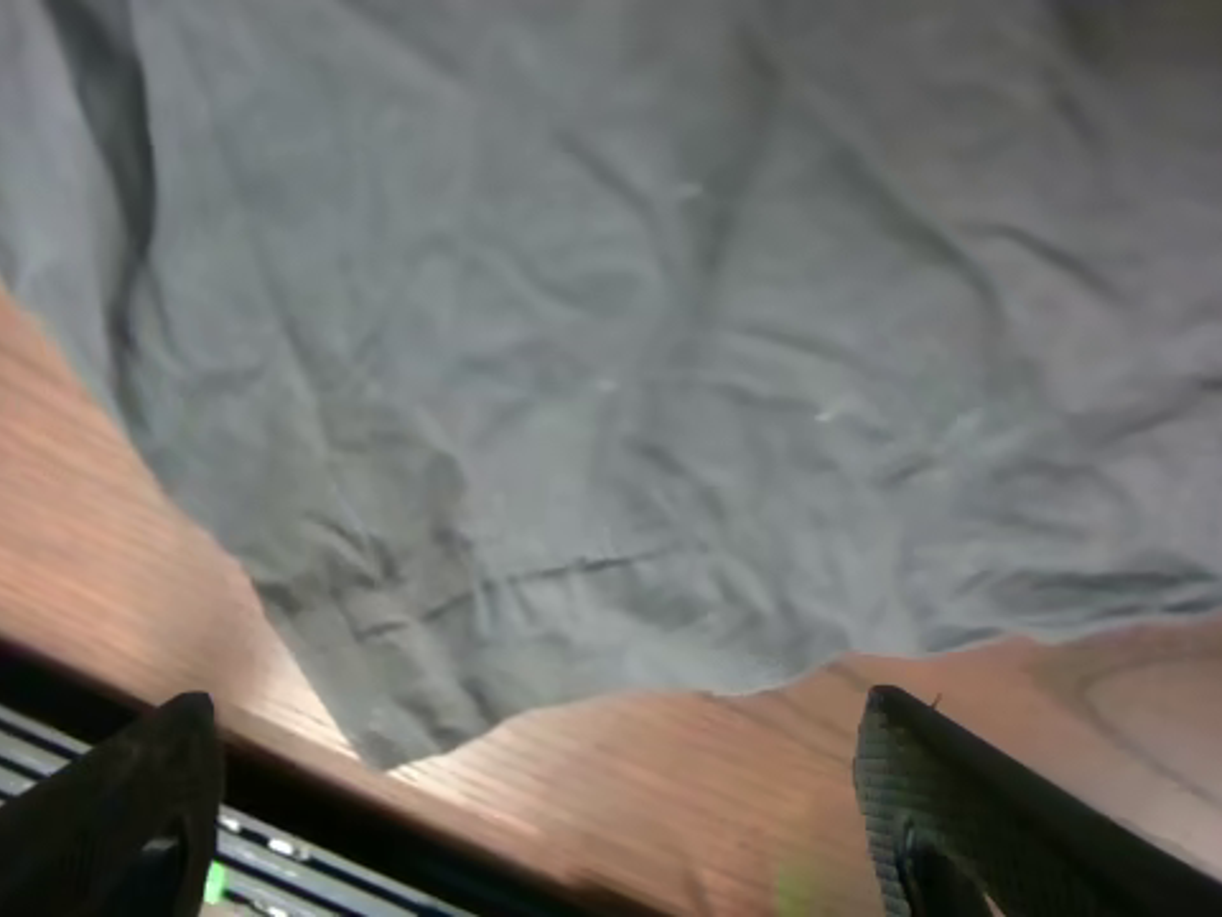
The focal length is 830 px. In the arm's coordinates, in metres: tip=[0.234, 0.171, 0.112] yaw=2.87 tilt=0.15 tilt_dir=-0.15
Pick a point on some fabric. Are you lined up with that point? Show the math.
Fabric: at (683, 342)
Going straight down, the gripper lands at: (610, 383)
Offset right in the picture: about 0.016 m
Offset up in the picture: about 0.012 m
Picture right, in the arm's axes = (cos(yaw), sin(yaw)) = (cos(2.87), sin(2.87)) = (-0.963, 0.268)
Picture up, in the arm's axes = (-sin(yaw), cos(yaw)) = (-0.268, -0.963)
Move = offset right * picture right + offset up * picture up = 0.016 * (-0.963, 0.268) + 0.012 * (-0.268, -0.963) = (-0.019, -0.007) m
New position = tip + move = (0.234, 0.171) + (-0.019, -0.007) = (0.215, 0.164) m
Length of the move = sqrt((-0.019)^2 + (-0.007)^2) = 0.02025 m
Lined up (within 0.02 m)? 0.02025 >= 0.02, so no
